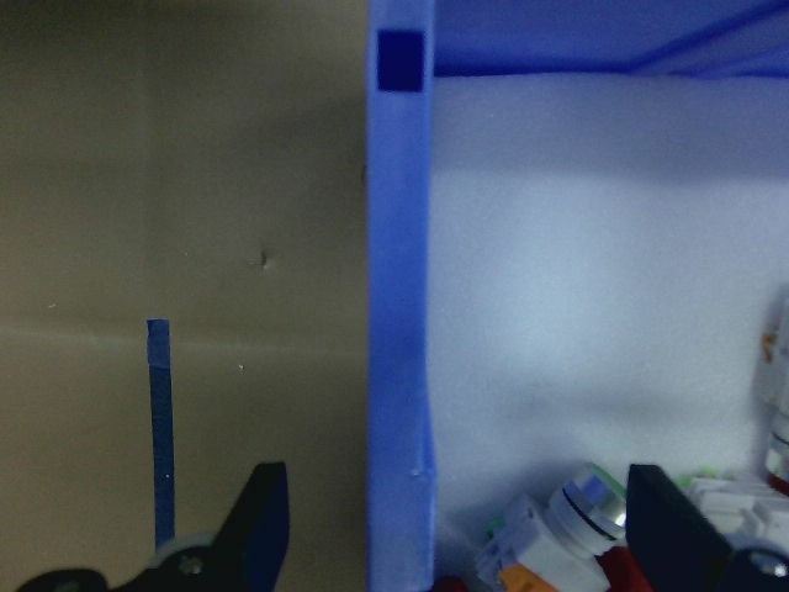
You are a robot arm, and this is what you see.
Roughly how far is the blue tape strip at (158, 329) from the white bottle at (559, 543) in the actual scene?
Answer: Approximately 7.5 in.
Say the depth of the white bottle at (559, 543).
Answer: Somewhere near 8.8 in.
